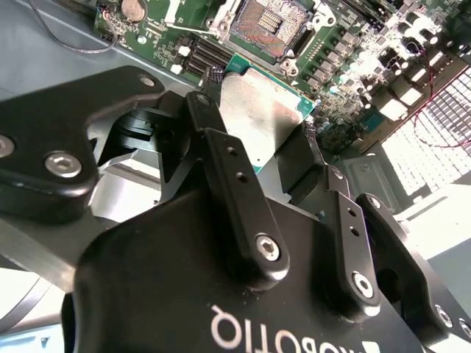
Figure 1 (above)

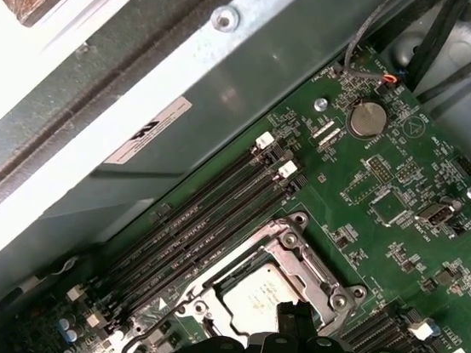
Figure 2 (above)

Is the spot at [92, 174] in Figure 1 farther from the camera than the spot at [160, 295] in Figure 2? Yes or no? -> No.
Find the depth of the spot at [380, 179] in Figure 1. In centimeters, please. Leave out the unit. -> 28.2
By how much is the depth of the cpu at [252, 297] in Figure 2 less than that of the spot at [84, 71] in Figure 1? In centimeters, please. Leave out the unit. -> 4.3
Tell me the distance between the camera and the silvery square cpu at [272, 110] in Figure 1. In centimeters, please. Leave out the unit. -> 15.3
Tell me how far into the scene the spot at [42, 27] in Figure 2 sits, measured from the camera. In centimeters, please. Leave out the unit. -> 23.4
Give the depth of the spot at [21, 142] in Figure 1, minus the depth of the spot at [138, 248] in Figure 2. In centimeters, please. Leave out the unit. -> -14.8
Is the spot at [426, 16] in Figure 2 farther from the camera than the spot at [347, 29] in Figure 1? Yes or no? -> No.
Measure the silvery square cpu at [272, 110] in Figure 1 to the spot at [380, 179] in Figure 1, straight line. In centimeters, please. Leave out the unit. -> 18.1
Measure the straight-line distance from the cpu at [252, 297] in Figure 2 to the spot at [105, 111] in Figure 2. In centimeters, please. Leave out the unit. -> 16.5
